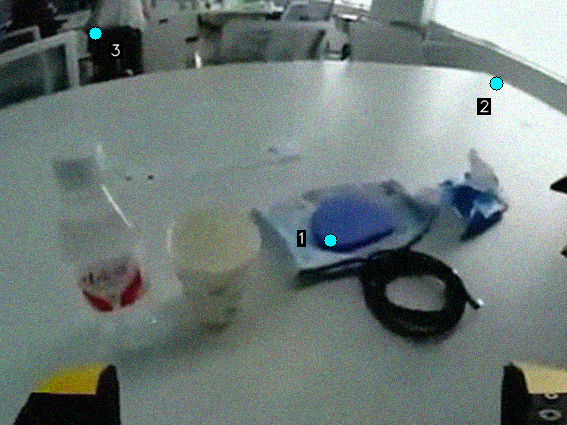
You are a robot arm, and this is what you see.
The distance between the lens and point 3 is 209 cm.
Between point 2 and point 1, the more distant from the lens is point 2.
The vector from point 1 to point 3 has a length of 269 cm.
